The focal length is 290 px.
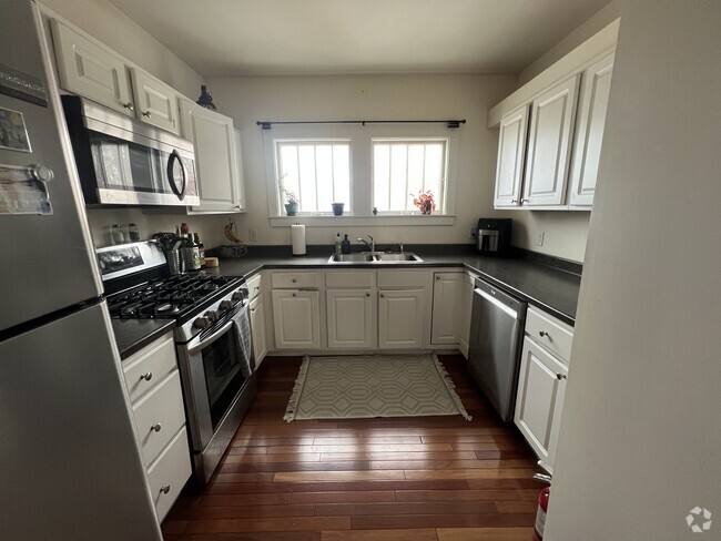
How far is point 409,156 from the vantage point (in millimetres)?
3062

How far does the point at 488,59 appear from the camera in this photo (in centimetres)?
254

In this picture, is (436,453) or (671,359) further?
(436,453)

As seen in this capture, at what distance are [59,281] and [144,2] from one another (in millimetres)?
2149

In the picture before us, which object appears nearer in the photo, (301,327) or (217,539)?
(217,539)

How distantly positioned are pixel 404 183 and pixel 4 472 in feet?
10.2

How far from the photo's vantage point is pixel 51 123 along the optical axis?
0.61 meters

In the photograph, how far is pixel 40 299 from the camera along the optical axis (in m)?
0.58

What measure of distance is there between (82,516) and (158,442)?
2.18ft

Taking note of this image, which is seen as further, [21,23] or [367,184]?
[367,184]

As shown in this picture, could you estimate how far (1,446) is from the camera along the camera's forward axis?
0.51 metres

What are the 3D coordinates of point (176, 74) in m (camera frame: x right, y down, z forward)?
(-1.52, -1.63, 2.43)

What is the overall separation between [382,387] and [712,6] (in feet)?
7.75

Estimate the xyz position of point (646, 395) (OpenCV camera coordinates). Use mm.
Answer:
(480, 210, 491)

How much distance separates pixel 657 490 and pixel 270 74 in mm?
3472

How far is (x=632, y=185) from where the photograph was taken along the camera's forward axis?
53 cm

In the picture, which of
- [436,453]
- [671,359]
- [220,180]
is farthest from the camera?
[220,180]

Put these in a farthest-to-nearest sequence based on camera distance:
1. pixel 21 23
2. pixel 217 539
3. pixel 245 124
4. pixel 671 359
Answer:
pixel 245 124
pixel 217 539
pixel 21 23
pixel 671 359

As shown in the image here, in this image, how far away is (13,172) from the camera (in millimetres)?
549

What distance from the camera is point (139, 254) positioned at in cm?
186

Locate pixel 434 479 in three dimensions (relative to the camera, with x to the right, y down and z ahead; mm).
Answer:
(398, 1127, 1575)

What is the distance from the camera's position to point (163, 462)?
1257mm

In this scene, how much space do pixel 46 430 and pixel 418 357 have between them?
258cm
